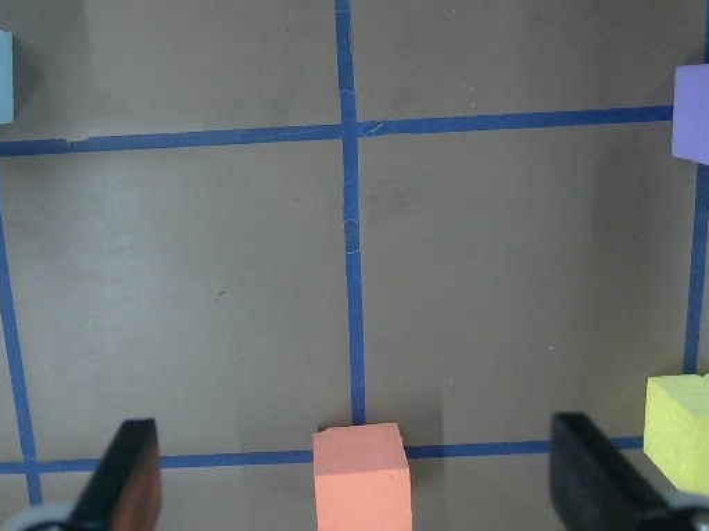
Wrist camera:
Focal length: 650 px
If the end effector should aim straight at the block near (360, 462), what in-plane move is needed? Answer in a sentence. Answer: 25 mm to the right and 145 mm down should do it.
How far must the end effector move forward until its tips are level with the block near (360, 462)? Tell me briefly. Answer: Looks like 250 mm.
